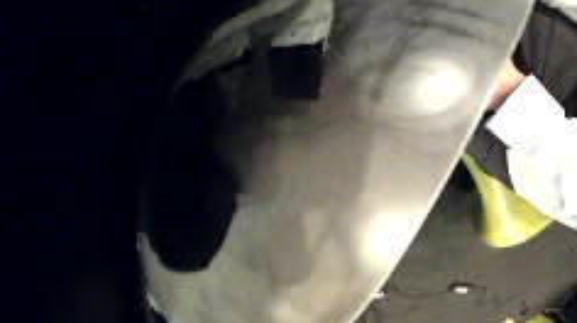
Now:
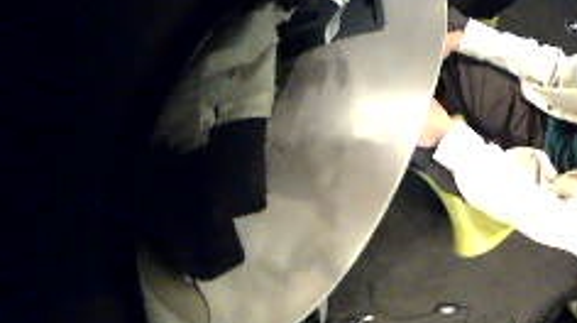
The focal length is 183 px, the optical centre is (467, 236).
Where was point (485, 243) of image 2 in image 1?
[518, 230]
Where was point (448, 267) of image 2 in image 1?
[467, 247]
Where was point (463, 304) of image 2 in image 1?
[478, 284]
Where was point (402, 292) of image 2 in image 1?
[416, 270]
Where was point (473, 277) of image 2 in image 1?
[491, 257]
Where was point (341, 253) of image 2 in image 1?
[338, 300]
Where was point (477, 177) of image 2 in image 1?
[553, 166]
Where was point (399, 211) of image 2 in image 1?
hidden
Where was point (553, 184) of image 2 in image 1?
out of view
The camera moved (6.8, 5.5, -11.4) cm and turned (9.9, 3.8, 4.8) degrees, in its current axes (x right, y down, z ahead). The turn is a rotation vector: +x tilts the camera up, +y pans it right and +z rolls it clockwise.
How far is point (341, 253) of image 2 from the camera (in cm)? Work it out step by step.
Same point in image 1: (338, 300)
Lens distortion: too large to triangulate
Depth ~ 21.6 cm
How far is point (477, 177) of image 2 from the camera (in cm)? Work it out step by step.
Same point in image 1: (553, 166)
Lens distortion: too large to triangulate
Depth ~ 34.4 cm
